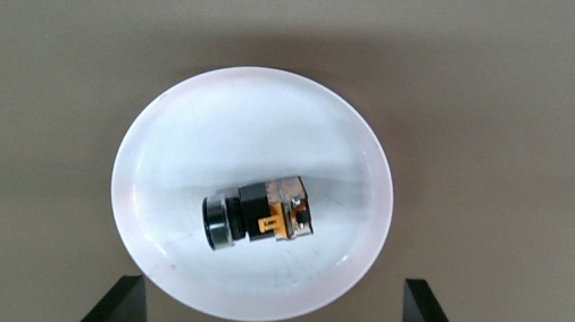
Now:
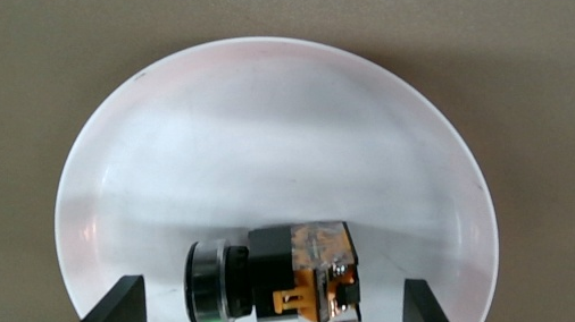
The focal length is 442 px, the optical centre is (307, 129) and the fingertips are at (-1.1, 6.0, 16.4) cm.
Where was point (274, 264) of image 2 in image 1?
[257, 203]
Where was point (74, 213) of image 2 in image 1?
[122, 190]
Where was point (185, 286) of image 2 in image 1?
[204, 223]
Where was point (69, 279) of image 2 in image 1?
[124, 235]
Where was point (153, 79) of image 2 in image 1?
[168, 98]
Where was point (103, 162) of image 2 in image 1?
[138, 154]
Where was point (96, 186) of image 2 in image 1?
[133, 171]
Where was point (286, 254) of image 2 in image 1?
[264, 197]
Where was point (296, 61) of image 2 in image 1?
[259, 78]
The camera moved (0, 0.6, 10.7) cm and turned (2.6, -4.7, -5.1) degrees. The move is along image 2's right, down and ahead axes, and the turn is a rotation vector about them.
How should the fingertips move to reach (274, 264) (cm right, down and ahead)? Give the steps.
In image 1: (257, 203)
Lens distortion: small
Corrected for the turn = (257, 203) rotated by (-2.6, 4.7, 5.1) degrees = (286, 220)
Parallax in y = 220 - 264 = -44 px
Pixels from centre = 220 - 129 = 91 px
Depth = (focal length * move down - pixels from centre * move ahead) / parallax = (442 * 0.6 - 91 * 10.7) / (-44) = (265.2 - 973.7) / (-44) = -708.5 / (-44) = 16.1 cm
Right of the camera = (x - centre x) * depth / focal length = (274 - 307) * 16.1 / 442 = -1.2 cm
Down from the camera = (y - centre y) * depth / focal length = (264 - 129) * 16.1 / 442 = 4.9 cm
From the fingertips = (right, down, depth) - fingertips = (-1.2, 4.9, 16.1) - (-1.1, 6.0, 16.4) = (-0.1, -1.1, -0.3) cm
Between the fingers? maybe
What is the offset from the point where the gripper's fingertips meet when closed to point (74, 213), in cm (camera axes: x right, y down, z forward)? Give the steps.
In image 1: (122, 190)
Lens distortion: small
Corrected for the turn = (122, 190) rotated by (-2.6, 4.7, 5.1) degrees = (157, 194)
Parallax in x = 157 - 74 = 83 px
Pixels from centre = 157 - 307 = -150 px
Depth = (focal length * move right - pixels from centre * move ahead) / parallax = (442 * 0 - (-150) * 10.7) / 83 = (0 - (-1605)) / 83 = 1605 / 83 = 19.3 cm
Right of the camera = (x - centre x) * depth / focal length = (74 - 307) * 19.3 / 442 = -10.2 cm
Down from the camera = (y - centre y) * depth / focal length = (213 - 129) * 19.3 / 442 = 3.7 cm
From the fingertips = (right, down, depth) - fingertips = (-10.2, 3.7, 19.3) - (-1.1, 6.0, 16.4) = (-9.1, -2.3, 2.9) cm
Between the fingers? no
